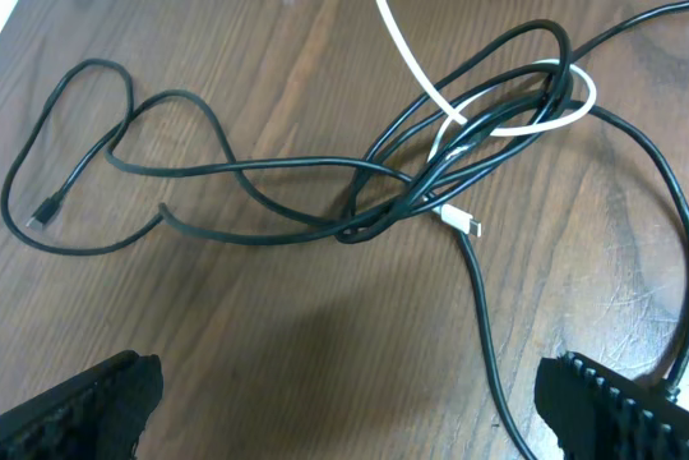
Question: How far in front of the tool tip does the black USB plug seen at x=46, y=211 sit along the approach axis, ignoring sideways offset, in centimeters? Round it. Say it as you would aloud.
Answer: twenty-two centimetres

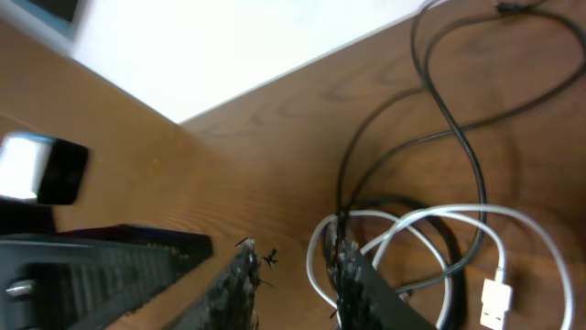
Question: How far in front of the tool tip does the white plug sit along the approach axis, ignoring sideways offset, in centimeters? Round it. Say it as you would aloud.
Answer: six centimetres

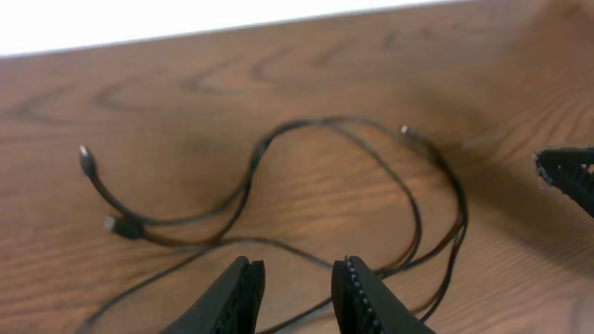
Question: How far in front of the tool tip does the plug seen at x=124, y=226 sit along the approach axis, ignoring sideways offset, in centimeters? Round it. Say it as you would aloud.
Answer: nineteen centimetres

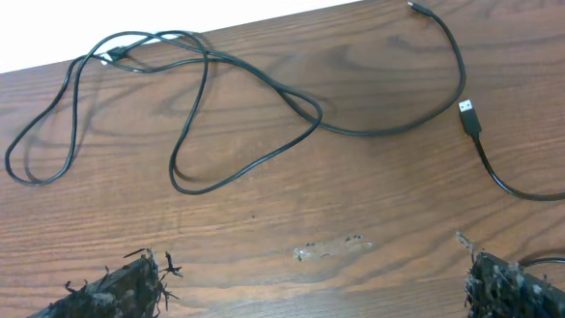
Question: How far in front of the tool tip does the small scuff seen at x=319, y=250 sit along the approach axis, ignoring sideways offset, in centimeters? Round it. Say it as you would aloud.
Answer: nineteen centimetres

